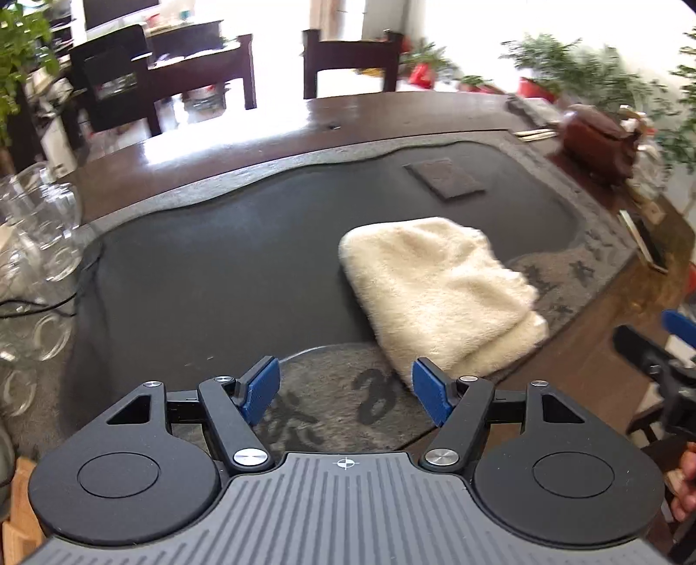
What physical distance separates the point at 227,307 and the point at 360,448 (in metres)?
0.174

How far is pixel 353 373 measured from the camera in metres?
0.260

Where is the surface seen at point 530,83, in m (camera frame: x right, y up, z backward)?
(1.372, 1.511, -1.785)

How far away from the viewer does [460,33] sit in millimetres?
2283

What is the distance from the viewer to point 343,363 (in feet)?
0.872

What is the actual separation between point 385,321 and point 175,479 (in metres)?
0.228

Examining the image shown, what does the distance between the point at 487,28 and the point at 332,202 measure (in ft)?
9.903

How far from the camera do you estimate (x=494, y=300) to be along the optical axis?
11.06 inches

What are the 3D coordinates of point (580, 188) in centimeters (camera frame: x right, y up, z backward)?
(48.5, 20.2, -52.6)

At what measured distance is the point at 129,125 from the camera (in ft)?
6.354

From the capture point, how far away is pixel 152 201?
1.247 feet

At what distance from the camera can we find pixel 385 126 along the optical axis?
1.823ft

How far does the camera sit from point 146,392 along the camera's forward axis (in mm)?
80

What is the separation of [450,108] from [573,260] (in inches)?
19.37

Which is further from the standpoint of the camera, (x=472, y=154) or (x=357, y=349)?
(x=472, y=154)

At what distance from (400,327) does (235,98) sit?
273.6 centimetres

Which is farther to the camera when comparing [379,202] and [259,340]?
[379,202]

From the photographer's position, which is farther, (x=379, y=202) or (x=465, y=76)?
(x=465, y=76)

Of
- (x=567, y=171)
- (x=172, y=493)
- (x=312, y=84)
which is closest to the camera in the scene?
(x=172, y=493)

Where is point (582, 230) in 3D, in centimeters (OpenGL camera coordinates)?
(39.2, 9.3, -43.1)

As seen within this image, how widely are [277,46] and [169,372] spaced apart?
3.694 meters

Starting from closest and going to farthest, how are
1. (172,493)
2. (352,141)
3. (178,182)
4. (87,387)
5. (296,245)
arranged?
(172,493)
(87,387)
(296,245)
(178,182)
(352,141)

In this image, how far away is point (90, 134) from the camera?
5.339 feet
